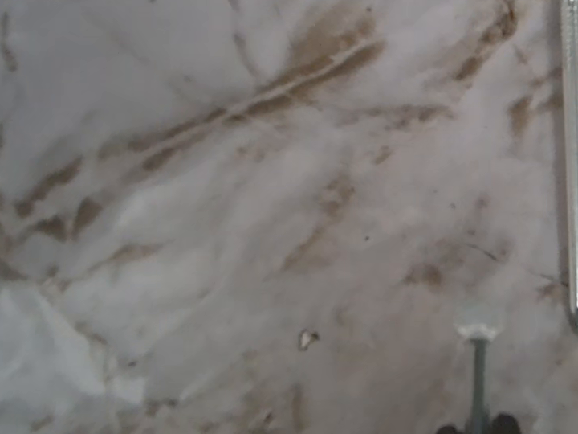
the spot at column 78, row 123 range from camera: 12 centimetres
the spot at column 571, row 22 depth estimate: 8 centimetres
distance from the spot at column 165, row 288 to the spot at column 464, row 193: 6 centimetres
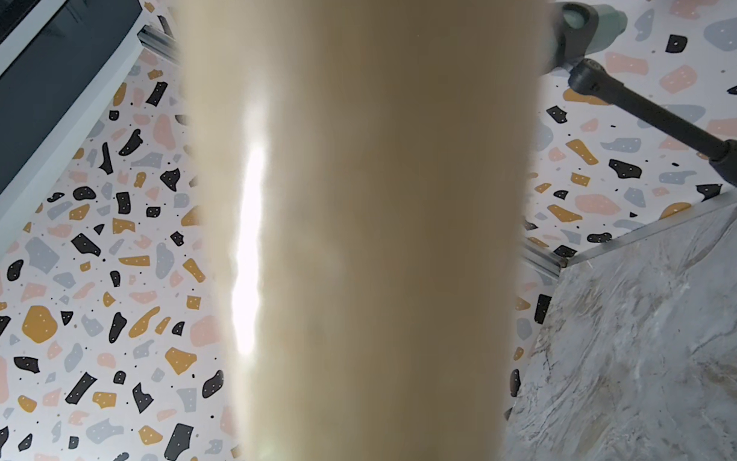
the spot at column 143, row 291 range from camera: 76 centimetres
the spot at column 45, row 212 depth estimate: 79 centimetres
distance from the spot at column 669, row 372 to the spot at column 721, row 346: 6 centimetres
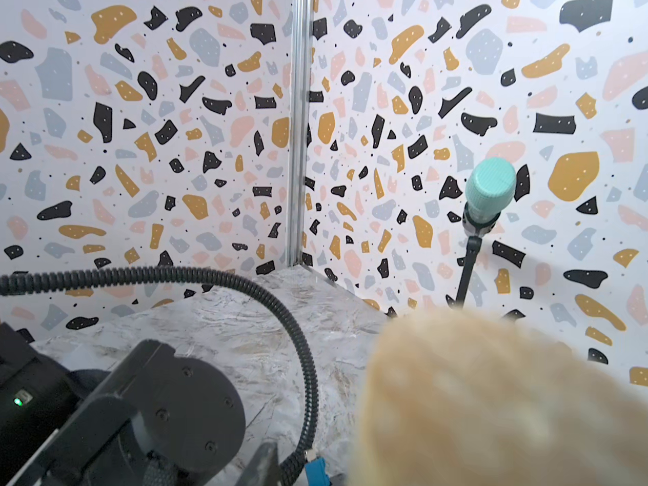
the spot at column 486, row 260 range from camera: 57 centimetres
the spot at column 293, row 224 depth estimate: 92 centimetres
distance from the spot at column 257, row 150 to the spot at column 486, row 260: 54 centimetres
